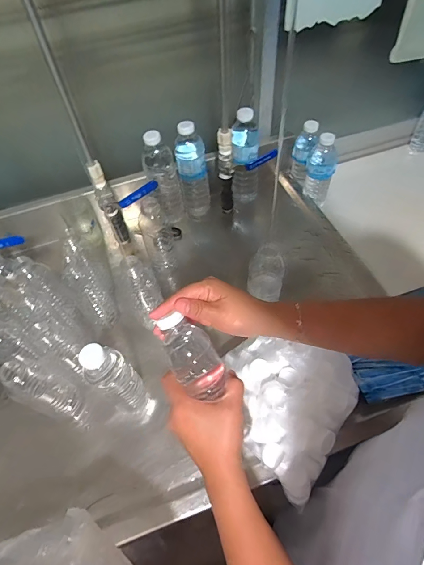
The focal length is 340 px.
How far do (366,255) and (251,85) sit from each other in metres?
0.456

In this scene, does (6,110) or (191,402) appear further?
(6,110)

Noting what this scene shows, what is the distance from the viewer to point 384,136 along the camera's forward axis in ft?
2.976

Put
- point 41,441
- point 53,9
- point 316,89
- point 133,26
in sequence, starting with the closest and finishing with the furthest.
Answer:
point 41,441 < point 53,9 < point 133,26 < point 316,89

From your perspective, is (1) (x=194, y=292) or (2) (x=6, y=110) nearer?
(1) (x=194, y=292)

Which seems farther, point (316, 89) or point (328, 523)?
point (316, 89)

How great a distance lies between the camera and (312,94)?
983mm

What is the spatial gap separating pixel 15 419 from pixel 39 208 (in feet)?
1.359

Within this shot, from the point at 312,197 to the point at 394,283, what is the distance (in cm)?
27.1

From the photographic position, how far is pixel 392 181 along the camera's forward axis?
2.948ft

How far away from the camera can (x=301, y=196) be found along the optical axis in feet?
2.608

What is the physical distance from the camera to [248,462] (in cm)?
48.5

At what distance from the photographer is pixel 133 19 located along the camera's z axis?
760 millimetres

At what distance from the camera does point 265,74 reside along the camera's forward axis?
0.689 meters

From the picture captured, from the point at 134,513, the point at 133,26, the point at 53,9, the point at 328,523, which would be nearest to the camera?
the point at 328,523

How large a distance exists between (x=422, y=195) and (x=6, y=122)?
110.2 cm

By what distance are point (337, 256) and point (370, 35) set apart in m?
0.590

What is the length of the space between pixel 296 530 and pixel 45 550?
38.8 centimetres

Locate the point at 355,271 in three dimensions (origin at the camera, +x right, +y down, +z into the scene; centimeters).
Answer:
(28.2, -2.1, 66.0)

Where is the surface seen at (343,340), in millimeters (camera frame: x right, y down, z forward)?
(159, 70, 409)

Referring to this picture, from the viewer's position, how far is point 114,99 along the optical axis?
847 mm

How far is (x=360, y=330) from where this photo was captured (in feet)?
1.326

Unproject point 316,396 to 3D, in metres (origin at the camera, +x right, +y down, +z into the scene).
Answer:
(0.139, 0.151, 0.447)
